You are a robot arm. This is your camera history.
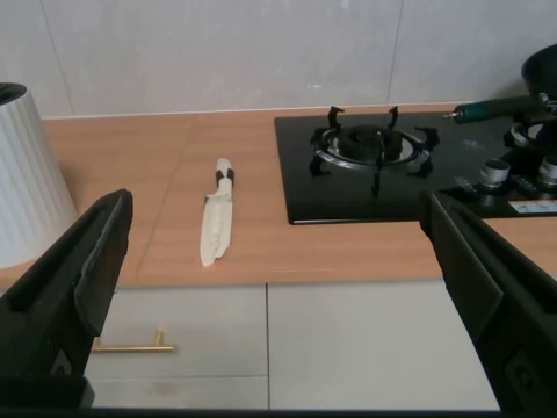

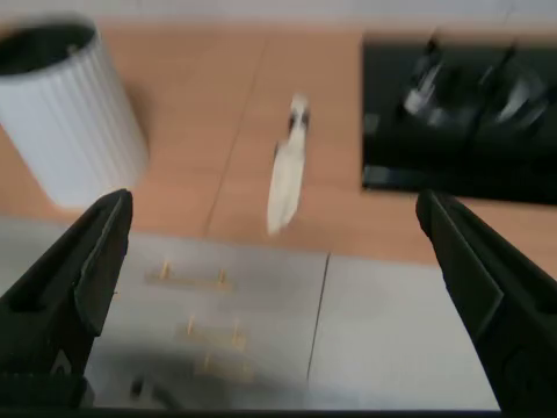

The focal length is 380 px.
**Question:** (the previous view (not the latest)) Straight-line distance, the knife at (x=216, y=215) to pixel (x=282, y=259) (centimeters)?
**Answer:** 11.1 centimeters

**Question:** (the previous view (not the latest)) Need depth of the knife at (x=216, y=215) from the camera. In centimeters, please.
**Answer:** 50.3 centimeters

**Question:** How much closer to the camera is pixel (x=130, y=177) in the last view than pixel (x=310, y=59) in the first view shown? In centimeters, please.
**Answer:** 38.4 centimeters

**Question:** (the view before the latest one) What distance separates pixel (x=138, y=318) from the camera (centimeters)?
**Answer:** 51.9 centimeters

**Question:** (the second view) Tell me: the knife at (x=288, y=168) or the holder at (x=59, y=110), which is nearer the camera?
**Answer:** the holder

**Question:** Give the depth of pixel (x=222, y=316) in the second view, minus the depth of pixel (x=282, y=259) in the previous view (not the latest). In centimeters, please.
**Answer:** 25.4 centimeters

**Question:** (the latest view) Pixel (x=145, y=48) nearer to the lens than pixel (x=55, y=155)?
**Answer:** no

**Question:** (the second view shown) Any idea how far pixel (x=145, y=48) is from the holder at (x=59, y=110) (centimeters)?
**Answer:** 41.0 centimeters

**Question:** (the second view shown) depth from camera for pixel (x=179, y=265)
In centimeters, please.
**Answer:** 57.7 centimeters

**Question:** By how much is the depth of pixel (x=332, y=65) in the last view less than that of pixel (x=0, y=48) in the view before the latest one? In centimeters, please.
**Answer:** 15.1 centimeters

